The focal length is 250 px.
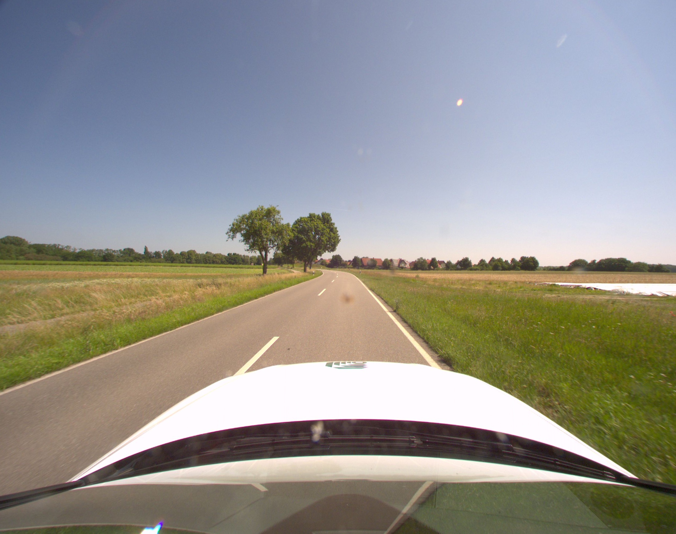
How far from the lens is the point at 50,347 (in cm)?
455

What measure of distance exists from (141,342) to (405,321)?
6215mm

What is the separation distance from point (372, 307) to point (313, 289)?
8.65 meters

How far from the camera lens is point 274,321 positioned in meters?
7.16

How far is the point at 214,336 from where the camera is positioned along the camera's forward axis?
5772 millimetres

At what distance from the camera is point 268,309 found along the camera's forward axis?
368 inches

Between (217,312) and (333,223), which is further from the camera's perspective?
(333,223)

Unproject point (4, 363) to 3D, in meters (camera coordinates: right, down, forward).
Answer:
(-5.31, 1.51, 3.97)

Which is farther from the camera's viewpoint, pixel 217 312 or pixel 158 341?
pixel 217 312

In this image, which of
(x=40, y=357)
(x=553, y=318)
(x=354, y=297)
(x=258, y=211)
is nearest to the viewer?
(x=40, y=357)

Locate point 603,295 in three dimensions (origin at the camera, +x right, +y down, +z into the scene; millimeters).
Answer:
(23379, 2639, 22674)

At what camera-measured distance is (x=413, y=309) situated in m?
7.52

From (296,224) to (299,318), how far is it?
42934 mm

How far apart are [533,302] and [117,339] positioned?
41.0 feet

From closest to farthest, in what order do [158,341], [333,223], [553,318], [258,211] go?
[158,341]
[553,318]
[258,211]
[333,223]

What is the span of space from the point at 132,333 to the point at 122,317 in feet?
7.28

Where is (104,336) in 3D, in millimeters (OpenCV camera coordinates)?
(-4962, 1460, 5271)

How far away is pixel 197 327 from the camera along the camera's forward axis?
6.68 m

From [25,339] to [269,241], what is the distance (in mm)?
24482

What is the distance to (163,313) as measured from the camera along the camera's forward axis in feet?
27.1

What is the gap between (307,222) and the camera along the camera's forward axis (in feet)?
158

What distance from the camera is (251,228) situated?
2393 cm
